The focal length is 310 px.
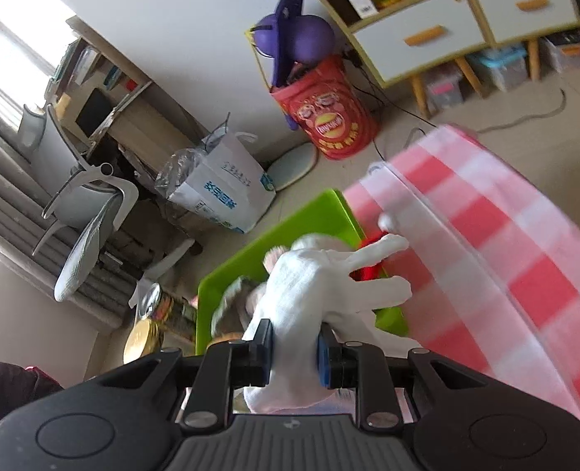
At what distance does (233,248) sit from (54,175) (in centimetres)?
95.9

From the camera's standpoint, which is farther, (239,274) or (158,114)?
(158,114)

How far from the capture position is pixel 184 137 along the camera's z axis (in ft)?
4.615

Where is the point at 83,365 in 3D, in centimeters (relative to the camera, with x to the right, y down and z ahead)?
(-121.6, 74.0, 139.6)

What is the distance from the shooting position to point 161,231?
1.808 metres

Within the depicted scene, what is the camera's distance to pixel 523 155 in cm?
61.6

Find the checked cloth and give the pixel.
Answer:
[516, 267]

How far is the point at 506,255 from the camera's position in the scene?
25.2cm

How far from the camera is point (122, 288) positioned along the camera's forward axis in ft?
5.127

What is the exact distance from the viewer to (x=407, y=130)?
0.964 m

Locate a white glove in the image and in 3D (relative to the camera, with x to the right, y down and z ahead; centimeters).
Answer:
[313,288], at (0.9, 2.1, 12.4)

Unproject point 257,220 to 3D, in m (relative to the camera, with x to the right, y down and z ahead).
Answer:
(-0.128, -0.061, 1.231)

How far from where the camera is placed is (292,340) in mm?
117

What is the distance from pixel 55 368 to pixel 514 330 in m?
1.945

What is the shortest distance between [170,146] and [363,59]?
0.934 meters

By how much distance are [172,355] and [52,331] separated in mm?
1844

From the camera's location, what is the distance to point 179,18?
36.53 inches

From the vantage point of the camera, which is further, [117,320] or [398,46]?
[117,320]

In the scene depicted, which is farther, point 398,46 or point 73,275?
point 73,275

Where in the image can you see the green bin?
(288, 239)
